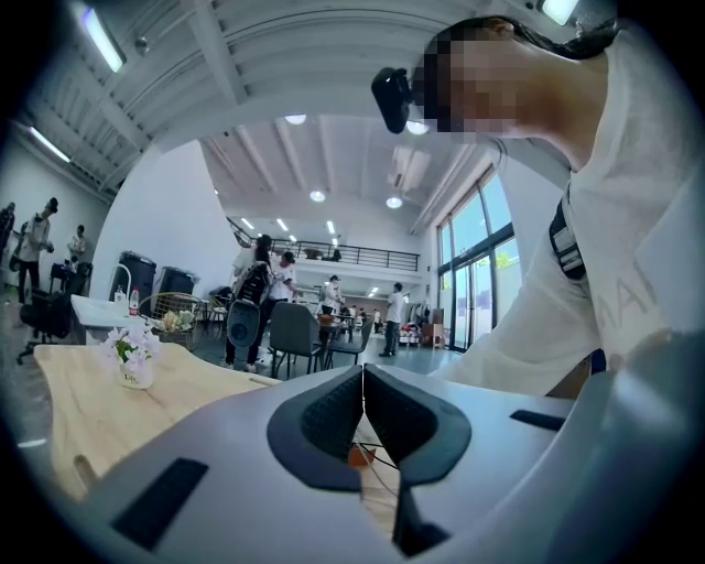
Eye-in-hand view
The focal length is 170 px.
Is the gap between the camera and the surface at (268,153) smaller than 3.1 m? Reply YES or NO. NO
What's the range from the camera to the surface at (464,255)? 427.9 cm
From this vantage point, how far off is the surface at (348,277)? 621.0 cm
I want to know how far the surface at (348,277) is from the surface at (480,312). 441.8 cm
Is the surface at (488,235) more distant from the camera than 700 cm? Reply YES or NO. NO
